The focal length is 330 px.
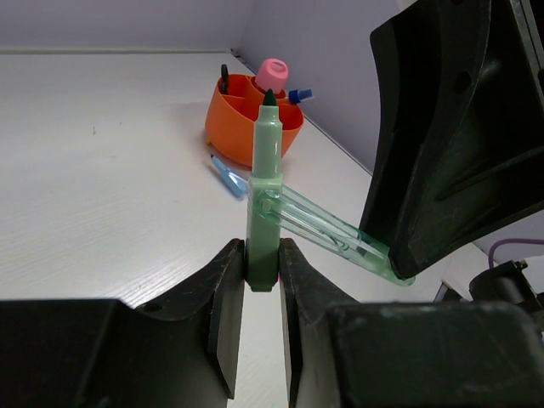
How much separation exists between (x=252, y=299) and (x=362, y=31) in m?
0.605

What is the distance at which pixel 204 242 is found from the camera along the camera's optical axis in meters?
0.411

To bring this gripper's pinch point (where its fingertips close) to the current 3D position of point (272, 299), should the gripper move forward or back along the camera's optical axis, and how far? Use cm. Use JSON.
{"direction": "back", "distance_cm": 6.9}

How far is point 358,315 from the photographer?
0.110 feet

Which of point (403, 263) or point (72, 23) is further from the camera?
point (72, 23)

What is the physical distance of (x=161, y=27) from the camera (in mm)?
673

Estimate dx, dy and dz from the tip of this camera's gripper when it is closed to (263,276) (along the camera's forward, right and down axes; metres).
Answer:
(-0.020, 0.001, 0.010)

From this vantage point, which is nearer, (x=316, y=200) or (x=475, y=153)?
(x=475, y=153)

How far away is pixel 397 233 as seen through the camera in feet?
0.468

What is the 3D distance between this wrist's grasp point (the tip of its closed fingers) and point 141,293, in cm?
23.6

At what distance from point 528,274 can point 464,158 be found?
1.088 feet

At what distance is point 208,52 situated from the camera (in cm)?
79.0

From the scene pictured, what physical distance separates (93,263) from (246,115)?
0.970 ft

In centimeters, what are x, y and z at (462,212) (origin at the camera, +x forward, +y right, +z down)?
(14.6, 8.3, 0.2)

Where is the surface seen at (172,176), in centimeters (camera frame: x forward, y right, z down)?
(46.1, -14.2, -4.5)

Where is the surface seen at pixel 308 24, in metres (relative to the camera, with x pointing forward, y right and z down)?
(0.752, 0.077, -0.420)

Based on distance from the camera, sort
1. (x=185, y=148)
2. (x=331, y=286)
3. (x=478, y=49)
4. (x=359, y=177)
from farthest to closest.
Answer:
(x=359, y=177)
(x=185, y=148)
(x=478, y=49)
(x=331, y=286)

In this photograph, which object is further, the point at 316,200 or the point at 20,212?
the point at 316,200

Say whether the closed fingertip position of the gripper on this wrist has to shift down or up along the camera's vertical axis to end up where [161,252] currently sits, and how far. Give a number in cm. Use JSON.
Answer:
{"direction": "down", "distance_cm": 3.4}

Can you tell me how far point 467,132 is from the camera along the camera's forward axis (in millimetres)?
140

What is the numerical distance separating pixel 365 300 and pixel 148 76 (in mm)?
532

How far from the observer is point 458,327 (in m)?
0.033

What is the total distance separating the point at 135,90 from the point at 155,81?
57 mm

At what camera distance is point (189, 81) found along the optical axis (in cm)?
65.2

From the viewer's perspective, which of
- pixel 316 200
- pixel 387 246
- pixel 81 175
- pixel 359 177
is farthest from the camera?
pixel 359 177

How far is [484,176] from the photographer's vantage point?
143 millimetres

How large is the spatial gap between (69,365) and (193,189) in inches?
17.46
